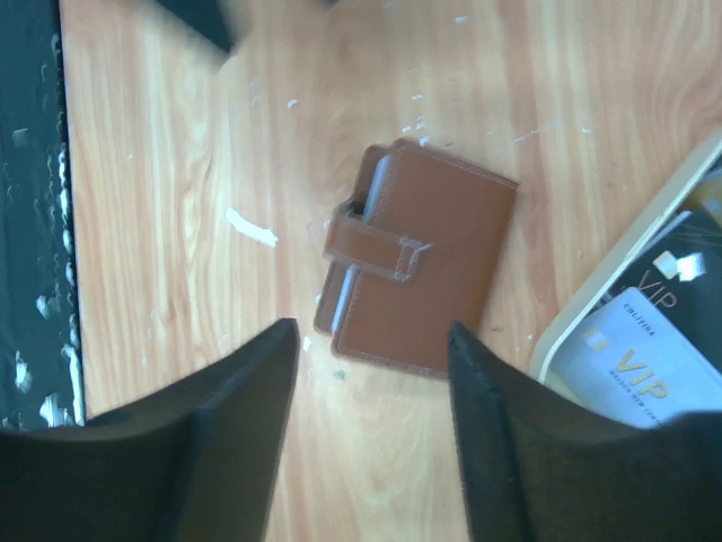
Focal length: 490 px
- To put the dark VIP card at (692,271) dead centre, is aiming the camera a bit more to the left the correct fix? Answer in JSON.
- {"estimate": "no"}
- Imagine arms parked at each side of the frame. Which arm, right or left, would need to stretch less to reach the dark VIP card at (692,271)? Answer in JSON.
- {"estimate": "right"}
